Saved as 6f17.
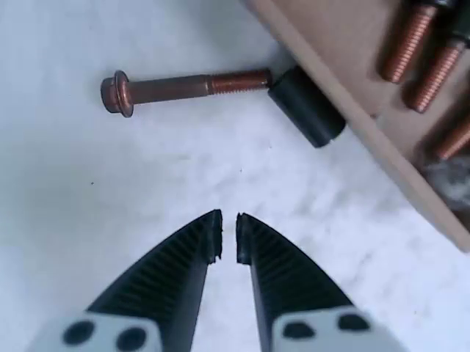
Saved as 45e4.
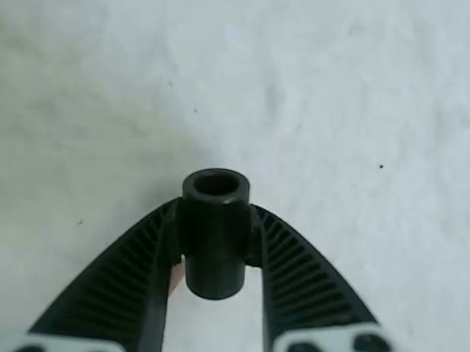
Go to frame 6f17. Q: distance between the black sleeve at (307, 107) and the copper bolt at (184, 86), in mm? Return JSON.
{"estimate_mm": 56}

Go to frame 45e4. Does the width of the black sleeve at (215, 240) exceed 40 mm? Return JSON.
{"estimate": false}

